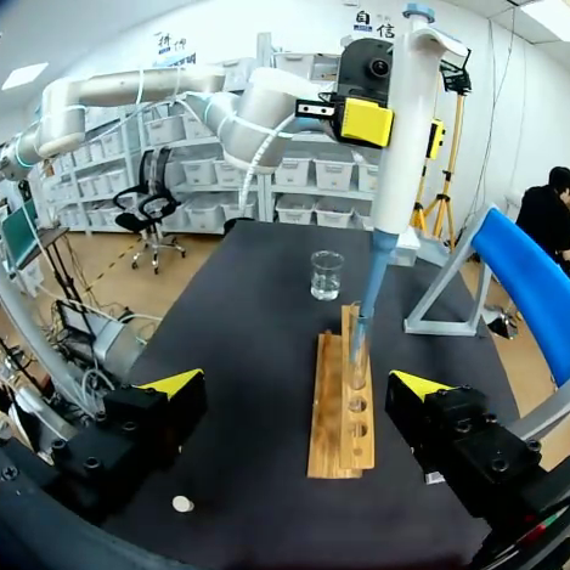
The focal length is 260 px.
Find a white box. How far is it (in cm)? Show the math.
Pixel: (294, 207)
Edges: (276, 207), (312, 210)
Span in pixels = √((312 − 276)² + (210 − 207)²) = 36 px
Real span ≈ 30.3 cm
Depth = focal length × real span ÷ span in pixels = 260 × 30.3 ÷ 36 = 218.8 cm
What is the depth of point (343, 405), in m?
0.259
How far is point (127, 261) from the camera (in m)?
2.018
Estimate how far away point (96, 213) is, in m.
2.332
